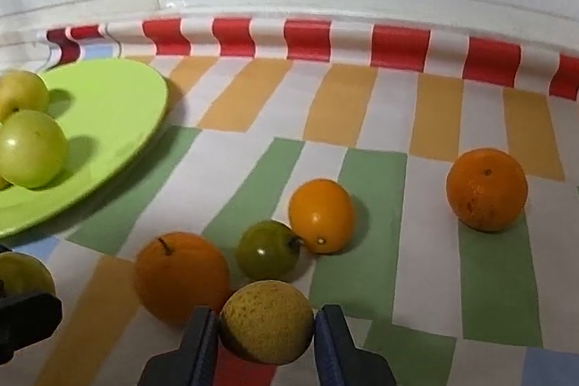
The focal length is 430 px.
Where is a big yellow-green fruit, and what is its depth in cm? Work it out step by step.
Pixel: (268, 318)
Edge pixels: (220, 322), (313, 322)
Size in the image = 313 - 220 = 93 px
Physical size ≈ 2.6 cm
Depth = focal length × physical size / size in the image = 430 × 2.6 / 93 = 12.0 cm
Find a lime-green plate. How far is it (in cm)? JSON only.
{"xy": [109, 105], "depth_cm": 32.1}
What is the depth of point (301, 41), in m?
0.337
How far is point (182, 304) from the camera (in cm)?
16.6
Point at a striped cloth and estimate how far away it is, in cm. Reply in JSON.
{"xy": [523, 321], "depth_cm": 16.2}
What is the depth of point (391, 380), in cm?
8.8
